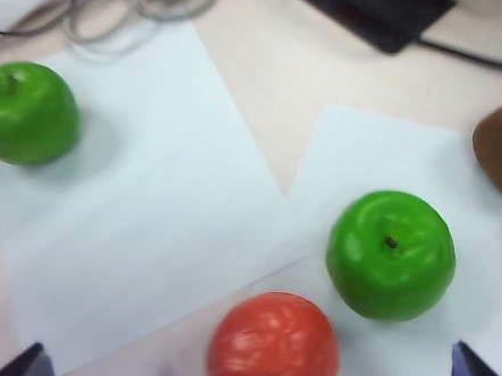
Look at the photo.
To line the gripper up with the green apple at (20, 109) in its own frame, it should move 201 mm to the left and 94 mm down.
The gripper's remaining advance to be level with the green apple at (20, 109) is 274 mm.
